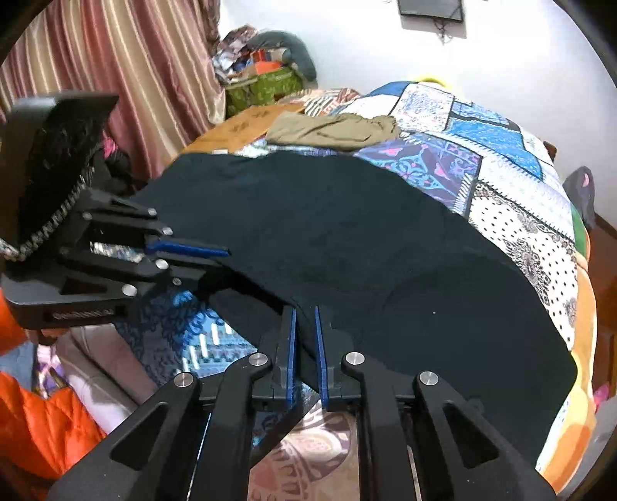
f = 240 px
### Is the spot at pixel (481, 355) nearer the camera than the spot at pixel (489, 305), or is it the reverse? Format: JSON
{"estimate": "spot at pixel (481, 355)"}

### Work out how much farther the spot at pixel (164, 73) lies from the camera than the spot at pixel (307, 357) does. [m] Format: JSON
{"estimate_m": 1.004}

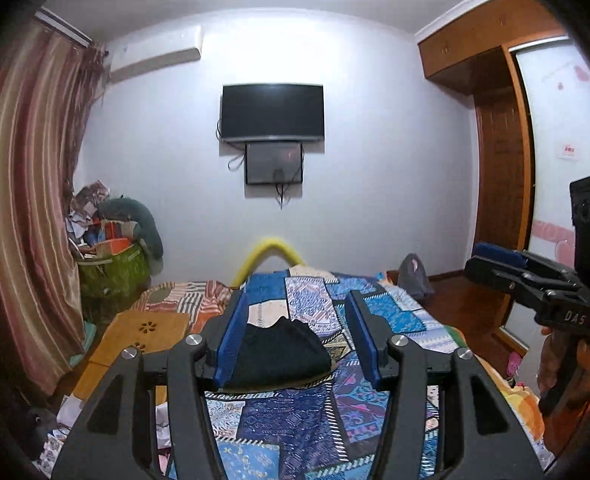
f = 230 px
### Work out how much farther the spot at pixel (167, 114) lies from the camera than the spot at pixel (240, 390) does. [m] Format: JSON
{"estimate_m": 0.917}

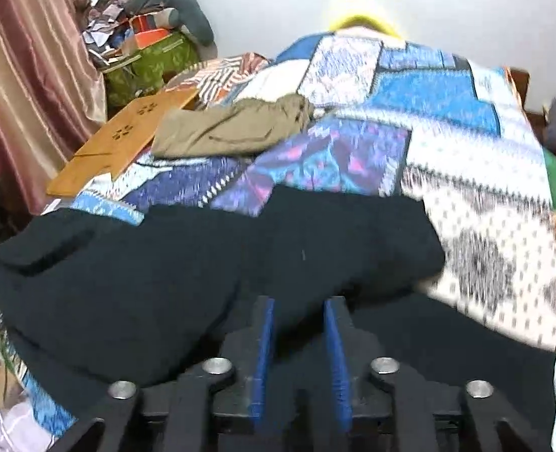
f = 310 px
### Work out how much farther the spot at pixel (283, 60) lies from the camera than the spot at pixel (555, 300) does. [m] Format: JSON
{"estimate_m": 0.553}

